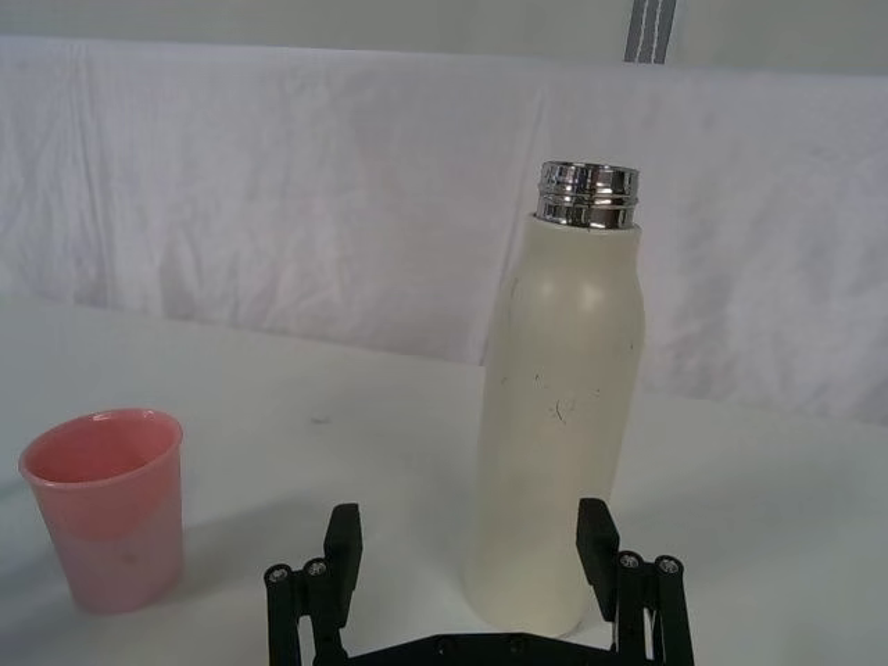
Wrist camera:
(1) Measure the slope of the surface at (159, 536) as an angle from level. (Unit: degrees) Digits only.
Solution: 84
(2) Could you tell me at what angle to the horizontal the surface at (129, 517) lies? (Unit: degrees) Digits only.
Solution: 83
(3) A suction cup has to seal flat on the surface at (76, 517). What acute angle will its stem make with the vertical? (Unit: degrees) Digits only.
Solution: 83
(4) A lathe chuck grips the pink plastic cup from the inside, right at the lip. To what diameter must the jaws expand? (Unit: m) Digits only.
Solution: 0.061
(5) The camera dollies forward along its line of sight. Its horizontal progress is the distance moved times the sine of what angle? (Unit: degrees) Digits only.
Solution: 69
